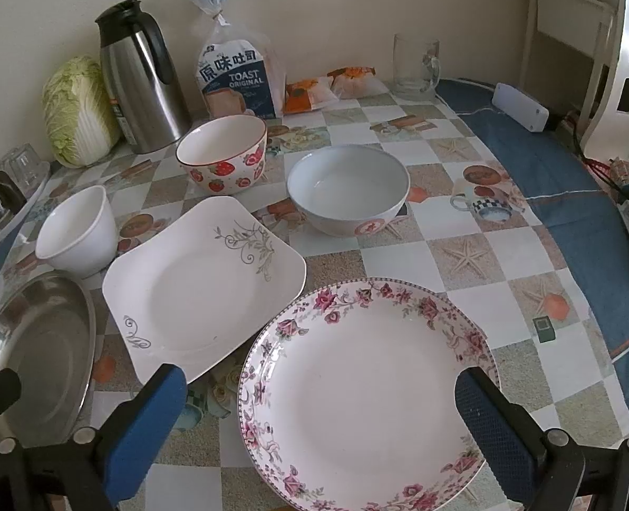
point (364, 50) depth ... 53.2 centimeters
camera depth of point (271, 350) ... 23.0 centimeters
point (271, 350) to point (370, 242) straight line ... 14.7 centimeters
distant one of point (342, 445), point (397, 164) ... Point (397, 164)
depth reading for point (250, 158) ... 34.4 centimeters
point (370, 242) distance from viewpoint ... 31.5 centimeters
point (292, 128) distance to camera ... 47.5 centimeters
